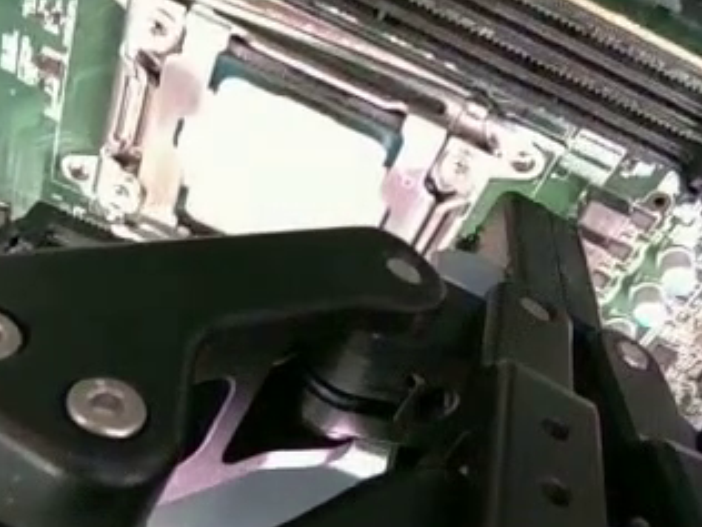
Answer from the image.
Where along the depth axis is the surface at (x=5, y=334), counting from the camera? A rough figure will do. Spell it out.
Seventy-nine millimetres.
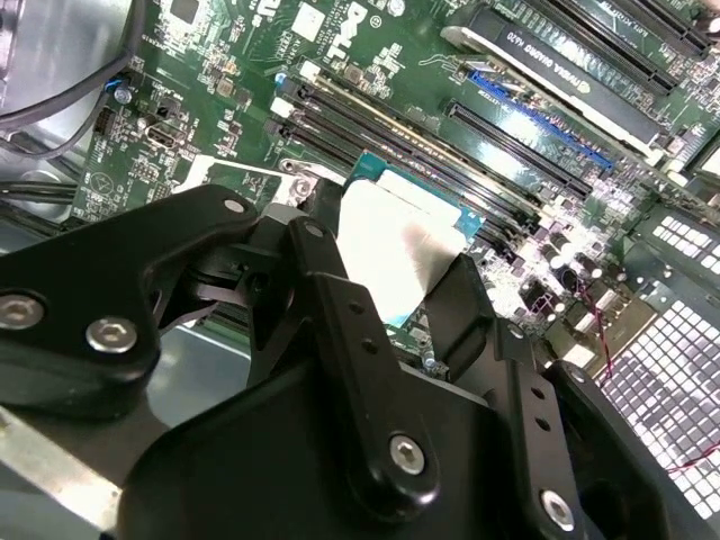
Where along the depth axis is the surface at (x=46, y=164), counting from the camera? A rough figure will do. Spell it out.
Two hundred fifty-five millimetres.
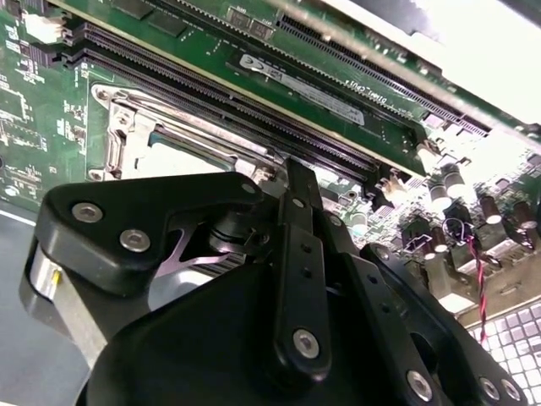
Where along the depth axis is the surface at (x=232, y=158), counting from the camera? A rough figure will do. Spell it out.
One hundred sixty-one millimetres.
